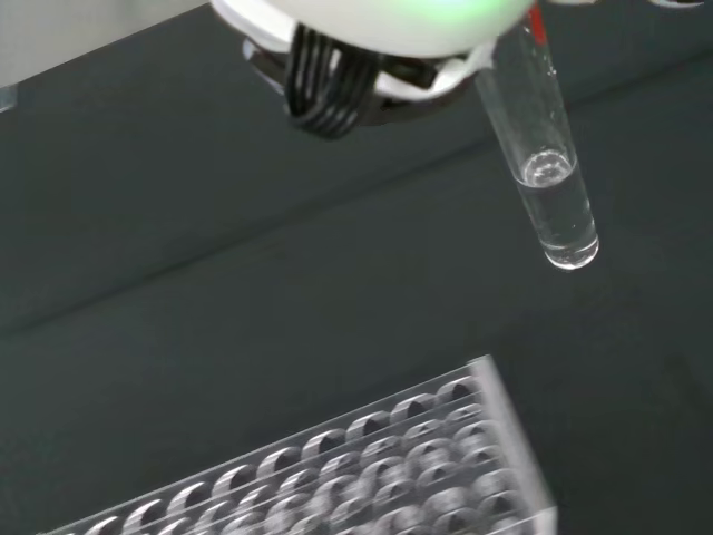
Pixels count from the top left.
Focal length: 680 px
In this image, the depth of the spot at (211, 412) is roughly 45 centimetres.
Measured from the camera, the spot at (593, 35) is 56 centimetres away.
The spot at (575, 69) has a depth from the camera of 54 centimetres.
From the viewpoint of this photo, the spot at (577, 415) is 39 centimetres away.
Out of the spot at (656, 214) and the spot at (469, 104), closest to the camera is the spot at (656, 214).
The distance between the lens and the spot at (674, 486) is 36 centimetres.
